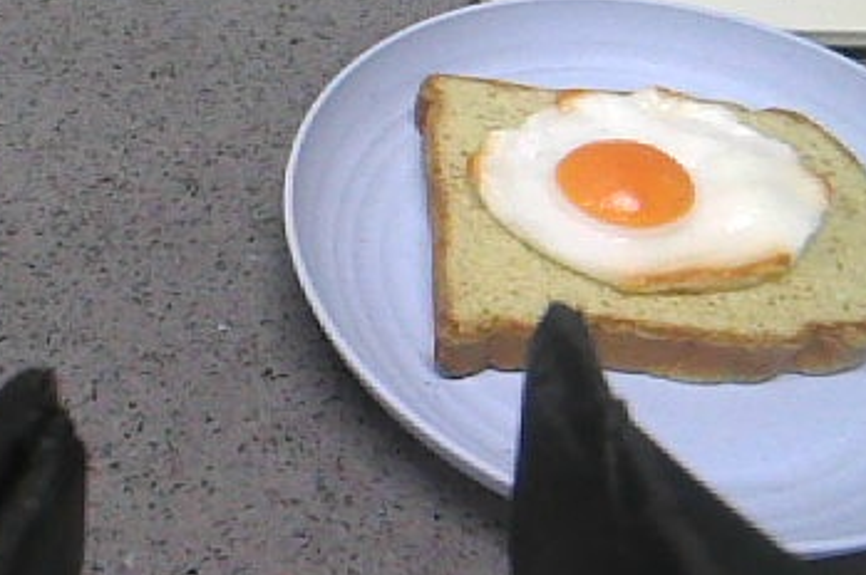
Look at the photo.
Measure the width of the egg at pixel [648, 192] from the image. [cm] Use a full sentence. To fit around the egg at pixel [648, 192], the fingers should spread 10.4 cm.
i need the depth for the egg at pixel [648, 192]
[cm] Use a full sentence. The depth of the egg at pixel [648, 192] is 35.7 cm.
